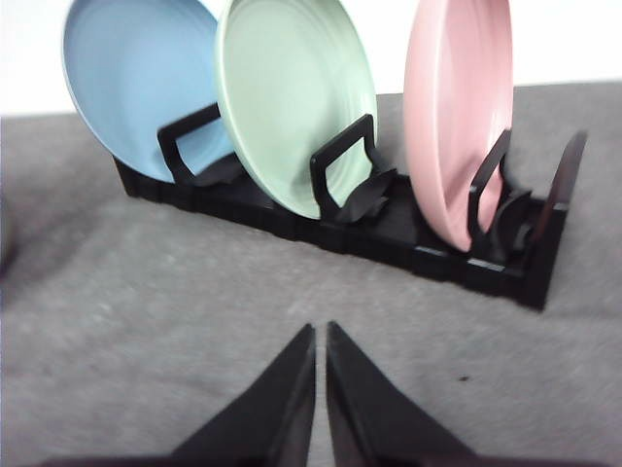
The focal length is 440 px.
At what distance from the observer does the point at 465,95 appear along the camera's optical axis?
0.337m

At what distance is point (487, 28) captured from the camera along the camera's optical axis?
332 mm

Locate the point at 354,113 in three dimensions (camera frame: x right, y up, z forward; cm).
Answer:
(3.4, 11.6, 42.8)

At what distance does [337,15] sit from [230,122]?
17.6 centimetres

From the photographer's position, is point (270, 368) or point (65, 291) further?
point (65, 291)

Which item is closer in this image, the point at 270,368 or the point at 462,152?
the point at 270,368

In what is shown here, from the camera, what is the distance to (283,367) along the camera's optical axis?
97mm

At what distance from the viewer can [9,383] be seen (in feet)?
0.865

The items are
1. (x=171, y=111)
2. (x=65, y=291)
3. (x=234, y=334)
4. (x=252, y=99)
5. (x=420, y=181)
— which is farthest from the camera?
(x=171, y=111)

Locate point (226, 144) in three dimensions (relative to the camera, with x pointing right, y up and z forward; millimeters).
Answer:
(-101, 96, 480)

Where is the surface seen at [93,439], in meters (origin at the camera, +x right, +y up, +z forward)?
(-0.116, -0.107, 0.228)

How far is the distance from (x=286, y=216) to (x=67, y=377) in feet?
0.616

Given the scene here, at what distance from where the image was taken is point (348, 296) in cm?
31.0

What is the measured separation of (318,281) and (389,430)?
25.3 cm

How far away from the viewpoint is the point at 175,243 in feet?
1.256

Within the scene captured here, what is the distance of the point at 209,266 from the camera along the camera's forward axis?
352 mm

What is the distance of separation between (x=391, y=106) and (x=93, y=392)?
526 millimetres

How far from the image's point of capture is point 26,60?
69.7 centimetres

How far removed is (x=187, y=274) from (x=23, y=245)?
0.172 m

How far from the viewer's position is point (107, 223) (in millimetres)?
419

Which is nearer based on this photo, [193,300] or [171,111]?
[193,300]

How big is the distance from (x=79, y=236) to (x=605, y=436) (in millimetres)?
417

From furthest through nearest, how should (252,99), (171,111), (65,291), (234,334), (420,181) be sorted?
(171,111) → (65,291) → (252,99) → (234,334) → (420,181)
